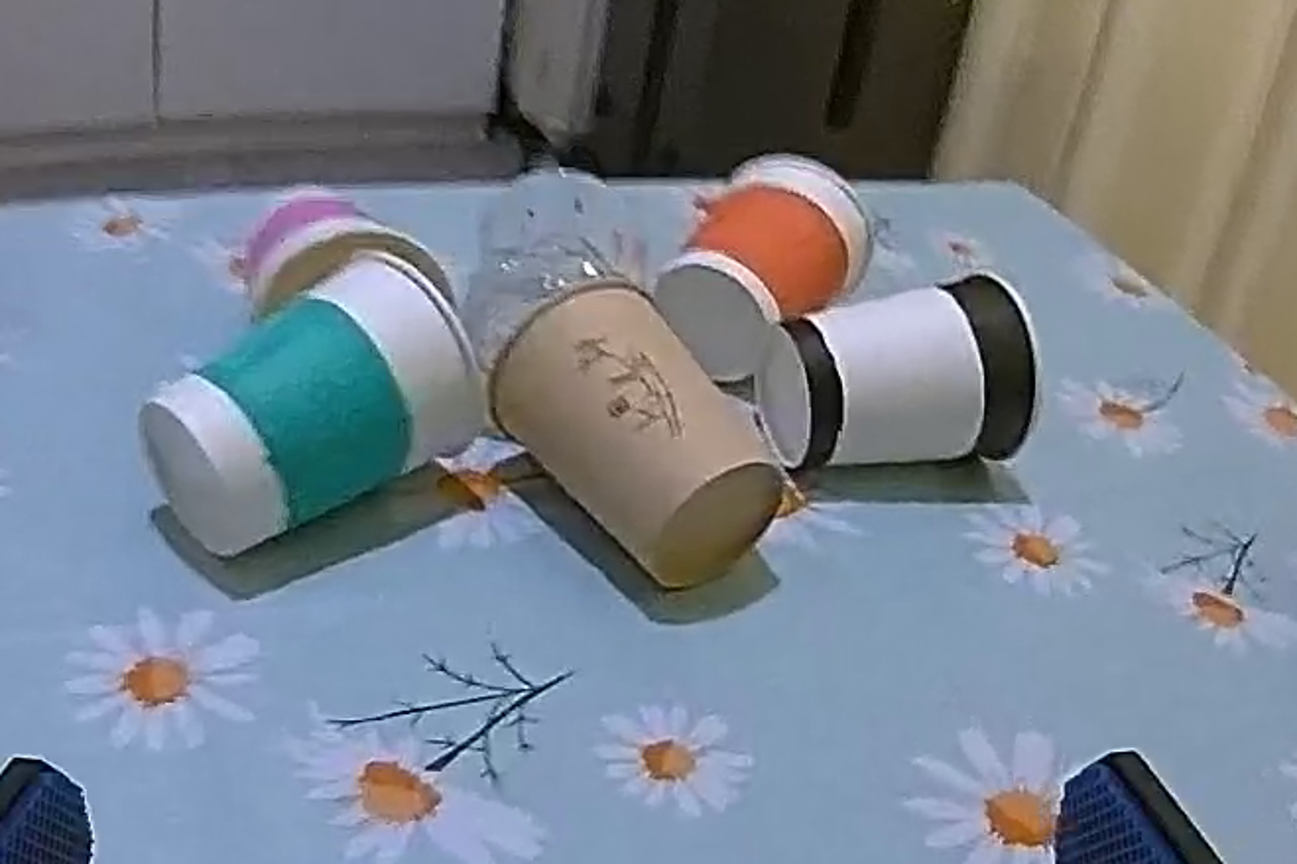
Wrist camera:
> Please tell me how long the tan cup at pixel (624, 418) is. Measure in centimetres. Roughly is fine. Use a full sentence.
The overall length of the tan cup at pixel (624, 418) works out to 10 cm.
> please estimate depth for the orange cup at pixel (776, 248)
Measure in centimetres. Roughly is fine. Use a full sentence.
The orange cup at pixel (776, 248) sits 48 cm from the camera.
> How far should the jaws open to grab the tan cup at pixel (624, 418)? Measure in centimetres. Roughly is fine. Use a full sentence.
From the image, the width of the tan cup at pixel (624, 418) is estimated at 6 cm.
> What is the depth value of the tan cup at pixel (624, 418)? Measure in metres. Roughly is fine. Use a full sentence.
Measured from the camera, the tan cup at pixel (624, 418) is 0.37 m away.
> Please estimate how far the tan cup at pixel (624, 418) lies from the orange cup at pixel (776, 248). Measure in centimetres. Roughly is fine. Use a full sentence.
The straight-line distance between the tan cup at pixel (624, 418) and the orange cup at pixel (776, 248) is 15 cm.
